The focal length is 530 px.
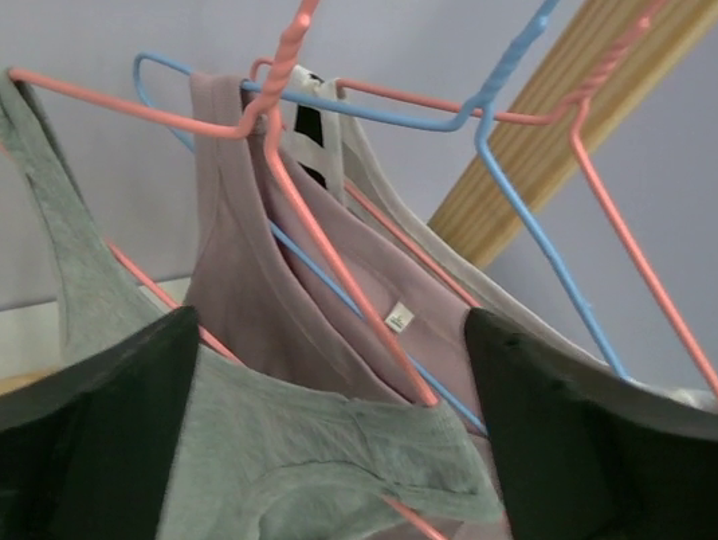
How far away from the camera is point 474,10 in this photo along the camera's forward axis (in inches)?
20.49

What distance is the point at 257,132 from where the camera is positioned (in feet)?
0.879

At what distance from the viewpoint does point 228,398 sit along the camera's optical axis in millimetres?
240

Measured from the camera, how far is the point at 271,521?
0.322 m

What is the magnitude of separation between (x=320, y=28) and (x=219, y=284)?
10.19 inches

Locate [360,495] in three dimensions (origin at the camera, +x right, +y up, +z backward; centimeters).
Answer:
(0.0, -10.5, -24.6)

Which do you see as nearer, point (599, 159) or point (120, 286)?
point (120, 286)

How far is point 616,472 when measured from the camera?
0.245 ft

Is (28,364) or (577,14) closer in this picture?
(577,14)

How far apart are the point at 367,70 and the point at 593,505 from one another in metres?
0.499

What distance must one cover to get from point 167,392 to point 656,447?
0.100 meters

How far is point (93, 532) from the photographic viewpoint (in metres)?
0.086

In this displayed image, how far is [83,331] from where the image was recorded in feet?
0.954

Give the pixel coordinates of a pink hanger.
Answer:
(301,24)

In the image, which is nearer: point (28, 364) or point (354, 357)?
point (354, 357)

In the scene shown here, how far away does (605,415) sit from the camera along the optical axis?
78 millimetres

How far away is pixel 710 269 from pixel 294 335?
20.33 inches

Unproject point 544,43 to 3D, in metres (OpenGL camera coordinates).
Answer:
(0.217, 0.266, -0.611)
